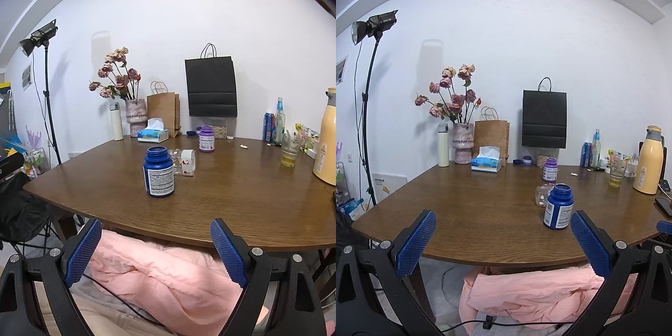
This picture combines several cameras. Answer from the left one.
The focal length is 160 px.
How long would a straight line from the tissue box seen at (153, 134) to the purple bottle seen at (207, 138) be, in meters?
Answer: 0.294 m
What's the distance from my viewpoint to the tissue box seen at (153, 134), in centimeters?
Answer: 77.8 cm
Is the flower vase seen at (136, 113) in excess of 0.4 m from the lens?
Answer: yep
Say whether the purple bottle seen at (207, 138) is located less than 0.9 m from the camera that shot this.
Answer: yep
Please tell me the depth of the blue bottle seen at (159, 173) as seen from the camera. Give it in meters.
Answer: 0.313 m
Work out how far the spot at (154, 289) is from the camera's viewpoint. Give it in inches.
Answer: 8.1 in
